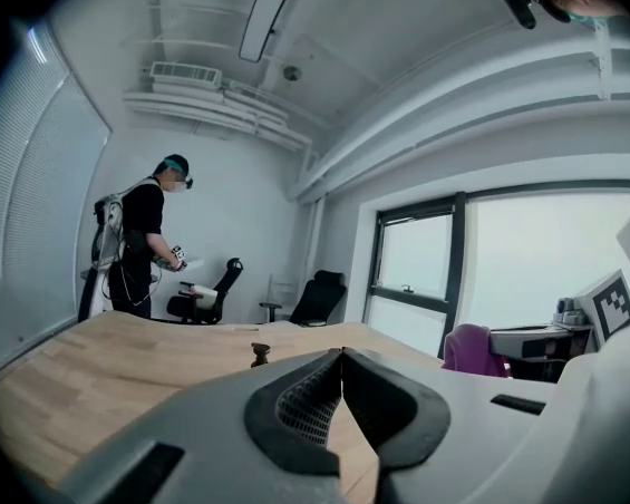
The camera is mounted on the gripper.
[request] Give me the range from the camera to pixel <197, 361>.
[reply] ~39.5 cm
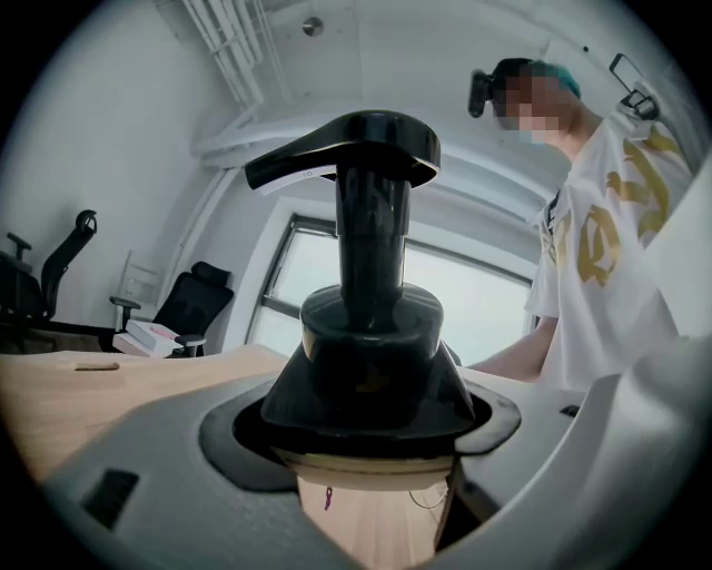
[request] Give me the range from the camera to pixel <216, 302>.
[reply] ~99.0 cm
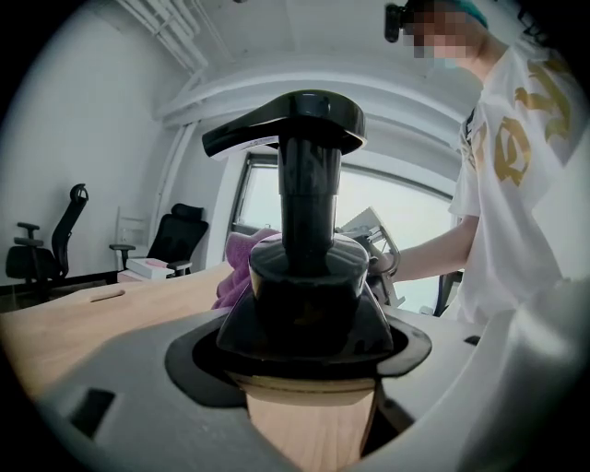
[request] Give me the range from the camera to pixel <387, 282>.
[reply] ~15.8 cm
